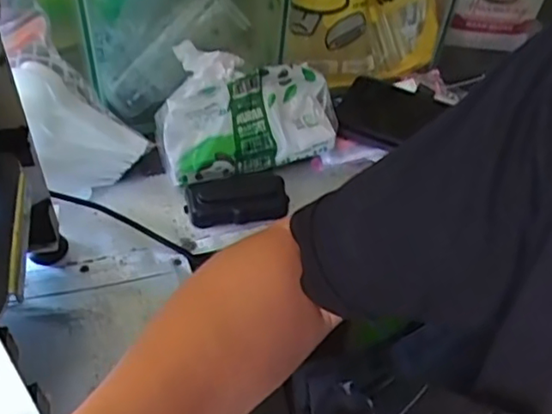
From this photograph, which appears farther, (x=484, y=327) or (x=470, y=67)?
(x=470, y=67)

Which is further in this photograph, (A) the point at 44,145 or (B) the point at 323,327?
(A) the point at 44,145

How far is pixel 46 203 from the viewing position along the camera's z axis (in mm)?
551

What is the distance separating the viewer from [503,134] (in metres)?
0.284

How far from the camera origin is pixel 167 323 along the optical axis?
317 millimetres

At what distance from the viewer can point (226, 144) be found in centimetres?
65.7

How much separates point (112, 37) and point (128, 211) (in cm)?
20.9

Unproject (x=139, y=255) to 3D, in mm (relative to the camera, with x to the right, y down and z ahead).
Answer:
(-137, 49, 616)

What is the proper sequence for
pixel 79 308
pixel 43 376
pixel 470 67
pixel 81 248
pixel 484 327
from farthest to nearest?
pixel 470 67 > pixel 81 248 > pixel 79 308 > pixel 43 376 > pixel 484 327

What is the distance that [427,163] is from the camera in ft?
1.027

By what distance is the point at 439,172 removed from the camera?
1.005 ft

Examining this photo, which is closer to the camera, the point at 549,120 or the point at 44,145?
the point at 549,120

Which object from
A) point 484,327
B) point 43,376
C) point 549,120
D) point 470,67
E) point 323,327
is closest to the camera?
point 549,120

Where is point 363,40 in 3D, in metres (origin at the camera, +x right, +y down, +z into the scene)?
(0.109, -0.207, 0.775)

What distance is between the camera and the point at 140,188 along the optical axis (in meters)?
0.673

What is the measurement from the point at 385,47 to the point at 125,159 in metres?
0.366

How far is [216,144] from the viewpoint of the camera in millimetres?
653

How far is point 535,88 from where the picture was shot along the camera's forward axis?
0.275m

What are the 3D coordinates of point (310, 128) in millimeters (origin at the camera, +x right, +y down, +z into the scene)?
(38, -88, 691)

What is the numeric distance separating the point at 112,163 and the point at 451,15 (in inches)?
18.01

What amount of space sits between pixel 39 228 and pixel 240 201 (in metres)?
0.200

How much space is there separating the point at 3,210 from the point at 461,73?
0.606m

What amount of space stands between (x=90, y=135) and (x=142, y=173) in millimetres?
72
